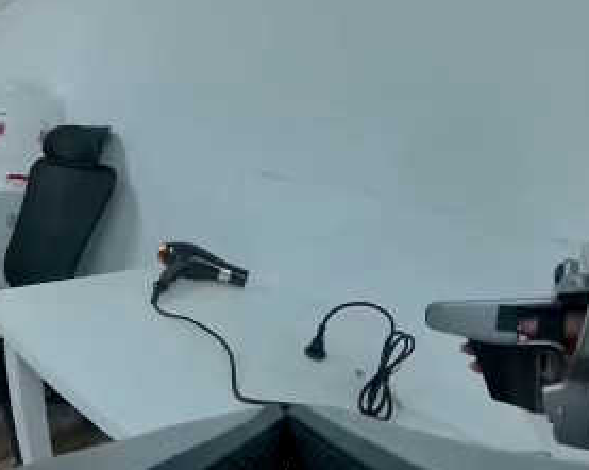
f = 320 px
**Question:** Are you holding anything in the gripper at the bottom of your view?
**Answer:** No, I don't see anything held in the gripper at the bottom of the view.

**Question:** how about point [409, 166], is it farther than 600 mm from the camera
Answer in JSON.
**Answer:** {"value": true}

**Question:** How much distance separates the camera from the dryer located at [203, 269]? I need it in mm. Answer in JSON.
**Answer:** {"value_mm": 800}

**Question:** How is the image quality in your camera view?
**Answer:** Slightly blurry, with a cool bluish tint.

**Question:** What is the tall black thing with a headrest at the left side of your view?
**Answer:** It is a black office chair.

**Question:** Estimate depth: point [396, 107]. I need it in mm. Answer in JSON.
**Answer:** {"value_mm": 750}

